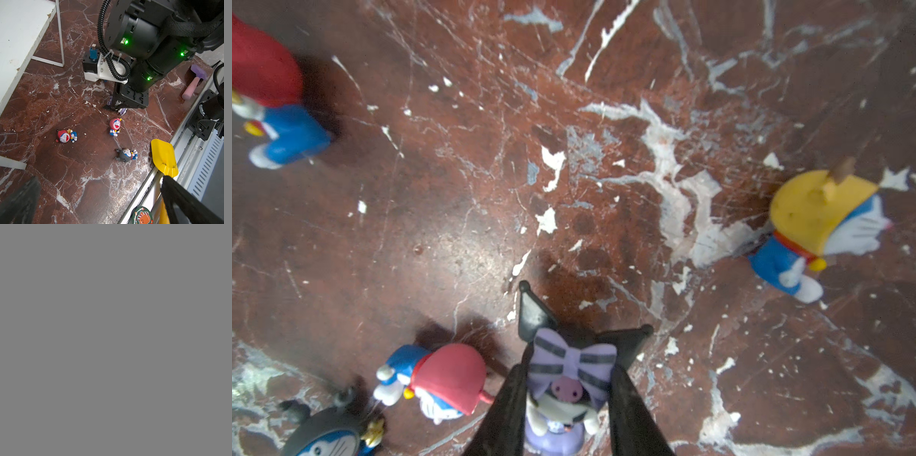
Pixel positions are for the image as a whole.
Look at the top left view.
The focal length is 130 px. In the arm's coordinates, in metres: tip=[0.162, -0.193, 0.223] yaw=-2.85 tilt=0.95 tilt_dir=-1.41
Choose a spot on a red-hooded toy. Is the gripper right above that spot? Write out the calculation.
Red-hooded toy: at (66, 136)
Going straight down, the gripper lands at: (82, 181)
Error right in the image ≈ -0.043 m
Error up in the image ≈ 0.089 m
Image right, in the arm's axes = (cos(yaw), sin(yaw)) = (cos(-2.85), sin(-2.85)) = (-0.958, -0.287)
Image up, in the arm's axes = (-sin(yaw), cos(yaw)) = (0.287, -0.958)
Move = error right * image right + error up * image up = -0.043 * (-0.958, -0.287) + 0.089 * (0.287, -0.958) = (0.067, -0.073) m
New position = tip + move = (0.162, -0.193) + (0.067, -0.073) = (0.229, -0.266) m
Length of the move = sqrt(0.067^2 + (-0.073)^2) = 0.099 m
Lined up (within 0.02 m)? 0.099 >= 0.02, so no
